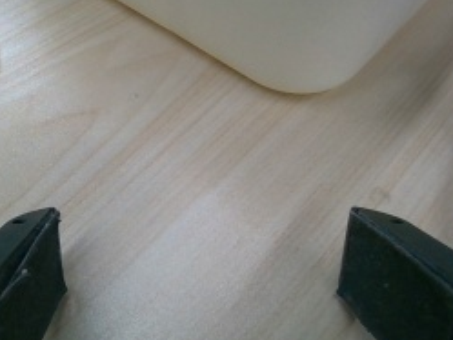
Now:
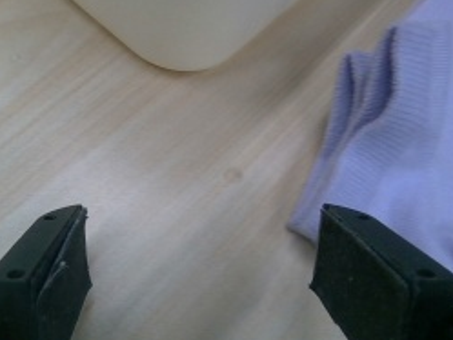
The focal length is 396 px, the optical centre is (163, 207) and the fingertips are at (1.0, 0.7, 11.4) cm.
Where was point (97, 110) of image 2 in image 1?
[221, 138]
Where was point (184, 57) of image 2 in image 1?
[305, 76]
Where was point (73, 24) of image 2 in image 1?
[185, 61]
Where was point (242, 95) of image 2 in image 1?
[371, 113]
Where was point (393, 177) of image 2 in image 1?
out of view
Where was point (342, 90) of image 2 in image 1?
out of view
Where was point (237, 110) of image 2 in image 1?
[369, 128]
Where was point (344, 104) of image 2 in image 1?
out of view
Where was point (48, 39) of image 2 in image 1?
[162, 76]
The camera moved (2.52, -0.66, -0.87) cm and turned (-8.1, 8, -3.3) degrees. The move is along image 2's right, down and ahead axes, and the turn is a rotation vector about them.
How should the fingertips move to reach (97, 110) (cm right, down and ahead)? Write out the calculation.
Same point in image 1: (221, 138)
Lens distortion: small
Corrected for the turn = (221, 138) rotated by (8.1, -8, 3.3) degrees = (172, 82)
Parallax in x = 172 - 97 = 75 px
Pixels from centre = 172 - 163 = 9 px
Depth = (focal length * move right - pixels from centre * move ahead) / parallax = (396 * 2.52 - 9 * (-0.87)) / 75 = (997.92 - (-7.83)) / 75 = 1005.75 / 75 = 13.4 cm
Right of the camera = (x - centre x) * depth / focal length = (97 - 163) * 13.4 / 396 = -2.2 cm
Down from the camera = (y - centre y) * depth / focal length = (110 - 207) * 13.4 / 396 = -3.3 cm
Offset = (right, down, depth) - fingertips = (-2.2, -3.3, 13.4) - (1.0, 0.7, 11.4) = (-3.2, -4.0, 2.0) cm
If I closed now, would that point be between the fingertips? no
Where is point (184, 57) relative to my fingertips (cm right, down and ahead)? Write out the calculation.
Same point in image 1: (305, 76)
Lens distortion: small
Corrected for the turn = (305, 76) rotated by (8.1, -8, 3.3) degrees = (260, 25)
Parallax in x = 260 - 184 = 76 px
Pixels from centre = 260 - 163 = 97 px
Depth = (focal length * move right - pixels from centre * move ahead) / parallax = (396 * 2.52 - 97 * (-0.87)) / 76 = (997.92 - (-84.39)) / 76 = 1082.31 / 76 = 14.2 cm
Right of the camera = (x - centre x) * depth / focal length = (184 - 163) * 14.2 / 396 = 0.8 cm
Down from the camera = (y - centre y) * depth / focal length = (57 - 207) * 14.2 / 396 = -5.4 cm
Offset = (right, down, depth) - fingertips = (0.8, -5.4, 14.2) - (1.0, 0.7, 11.4) = (-0.2, -6.1, 2.8) cm
If I closed now, would that point be between the fingertips? no
